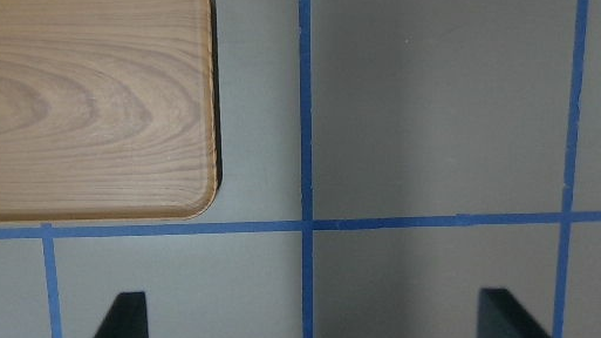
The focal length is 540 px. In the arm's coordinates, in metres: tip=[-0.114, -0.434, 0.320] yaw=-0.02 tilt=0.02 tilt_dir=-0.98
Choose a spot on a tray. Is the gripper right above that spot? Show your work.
Tray: at (50, 92)
Where the gripper would land: (279, 125)
Error right in the image ≈ -0.201 m
Error up in the image ≈ 0.036 m
Image right, in the arm's axes = (cos(yaw), sin(yaw)) = (cos(-0.02), sin(-0.02)) = (1.000, -0.020)
Image up, in the arm's axes = (-sin(yaw), cos(yaw)) = (0.020, 1.000)
Move = error right * image right + error up * image up = -0.201 * (1.000, -0.020) + 0.036 * (0.020, 1.000) = (-0.200, 0.040) m
Goal = tip + move = (-0.114, -0.434) + (-0.200, 0.040) = (-0.314, -0.394) m
Length of the move = sqrt((-0.200)^2 + 0.040^2) = 0.204 m
Lined up (within 0.02 m)? 0.204 >= 0.02, so no
